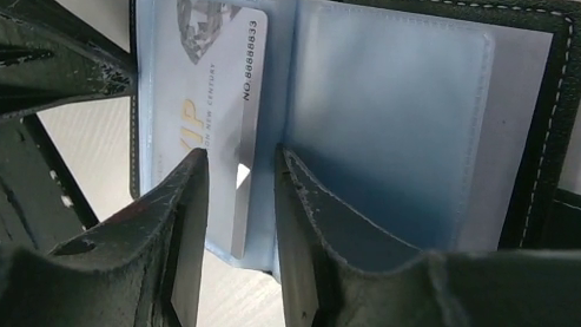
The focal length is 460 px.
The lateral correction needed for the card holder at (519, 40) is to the right.
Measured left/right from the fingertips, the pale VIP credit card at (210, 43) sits one centimetre to the left.
